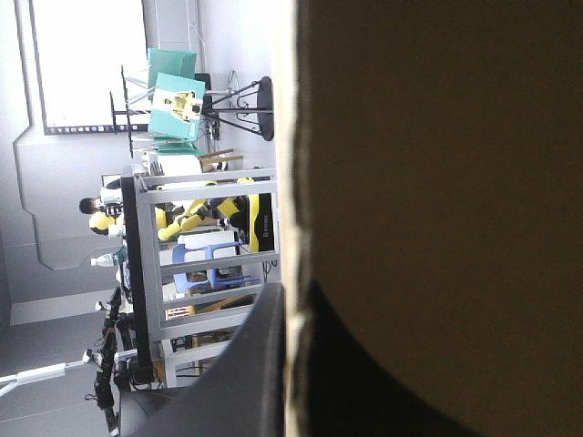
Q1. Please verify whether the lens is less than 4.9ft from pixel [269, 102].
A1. No

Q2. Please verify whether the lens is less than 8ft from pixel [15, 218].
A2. No

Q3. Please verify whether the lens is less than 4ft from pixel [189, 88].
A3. No

